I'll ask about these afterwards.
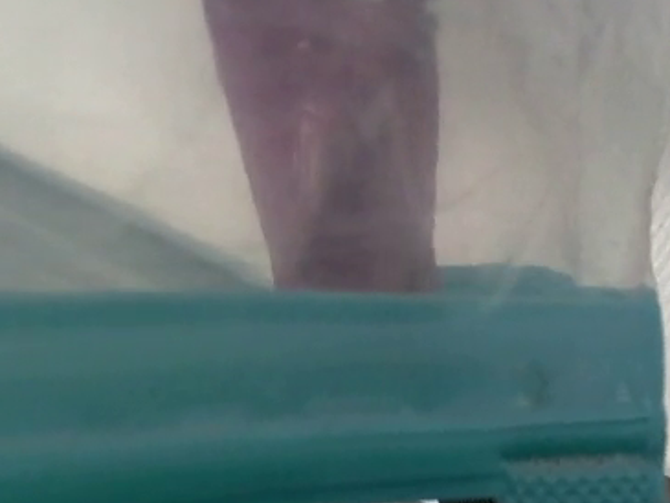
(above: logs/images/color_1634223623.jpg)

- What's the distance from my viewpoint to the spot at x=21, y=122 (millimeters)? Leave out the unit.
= 258
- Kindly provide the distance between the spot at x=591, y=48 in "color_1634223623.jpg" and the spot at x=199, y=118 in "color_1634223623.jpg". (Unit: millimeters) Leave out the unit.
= 118
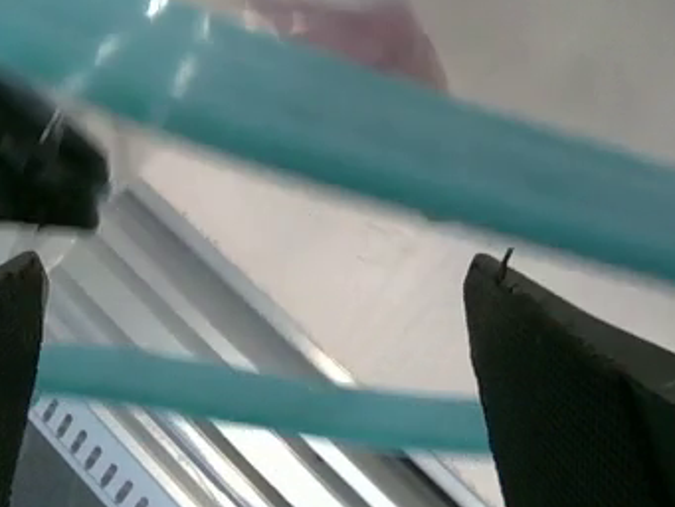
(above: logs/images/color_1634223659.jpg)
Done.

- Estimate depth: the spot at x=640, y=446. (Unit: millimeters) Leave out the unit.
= 88
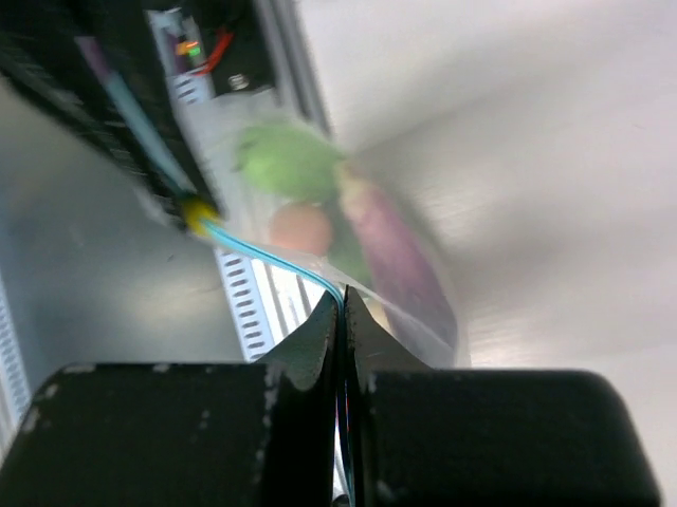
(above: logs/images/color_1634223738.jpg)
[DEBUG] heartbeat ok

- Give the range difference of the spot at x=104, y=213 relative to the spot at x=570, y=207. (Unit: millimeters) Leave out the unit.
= 149
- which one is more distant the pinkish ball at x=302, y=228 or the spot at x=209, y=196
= pinkish ball at x=302, y=228
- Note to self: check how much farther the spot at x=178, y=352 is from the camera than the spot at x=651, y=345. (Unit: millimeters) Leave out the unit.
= 141
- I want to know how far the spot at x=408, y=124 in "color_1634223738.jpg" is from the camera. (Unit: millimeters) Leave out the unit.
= 376
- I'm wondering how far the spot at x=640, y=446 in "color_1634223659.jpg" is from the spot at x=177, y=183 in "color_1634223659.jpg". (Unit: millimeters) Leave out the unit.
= 256
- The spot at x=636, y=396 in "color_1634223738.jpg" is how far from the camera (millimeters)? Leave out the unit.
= 330
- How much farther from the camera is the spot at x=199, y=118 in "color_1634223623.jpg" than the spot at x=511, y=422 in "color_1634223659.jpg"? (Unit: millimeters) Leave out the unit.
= 100
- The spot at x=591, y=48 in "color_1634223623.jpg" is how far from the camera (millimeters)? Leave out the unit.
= 175
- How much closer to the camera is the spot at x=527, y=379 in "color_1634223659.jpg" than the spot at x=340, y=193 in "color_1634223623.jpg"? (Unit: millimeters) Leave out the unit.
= 93
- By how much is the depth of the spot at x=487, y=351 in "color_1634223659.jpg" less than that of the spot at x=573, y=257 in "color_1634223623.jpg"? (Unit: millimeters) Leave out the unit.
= 58
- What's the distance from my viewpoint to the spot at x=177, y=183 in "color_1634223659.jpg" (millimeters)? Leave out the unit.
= 318
